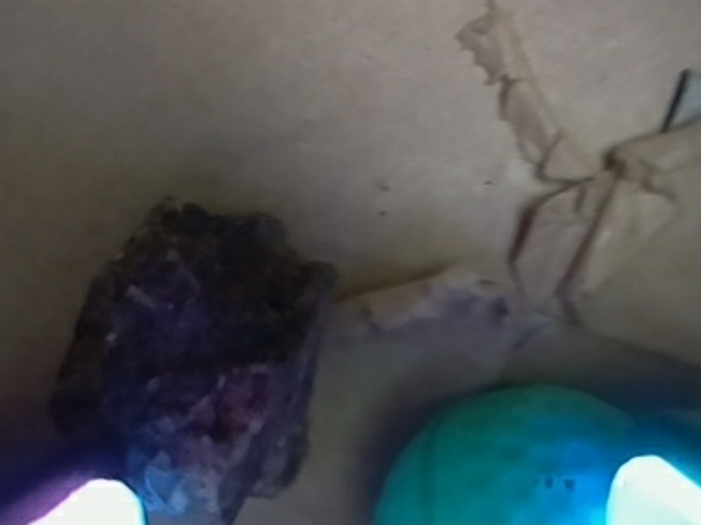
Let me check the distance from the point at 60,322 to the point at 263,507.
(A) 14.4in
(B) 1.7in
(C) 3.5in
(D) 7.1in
(B)
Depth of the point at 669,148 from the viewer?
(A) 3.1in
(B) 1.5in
(A)
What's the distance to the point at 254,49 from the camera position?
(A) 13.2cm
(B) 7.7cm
(B)
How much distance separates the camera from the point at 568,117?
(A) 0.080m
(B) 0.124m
(A)
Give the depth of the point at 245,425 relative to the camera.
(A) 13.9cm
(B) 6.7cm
(B)
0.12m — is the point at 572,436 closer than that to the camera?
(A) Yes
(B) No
(A)
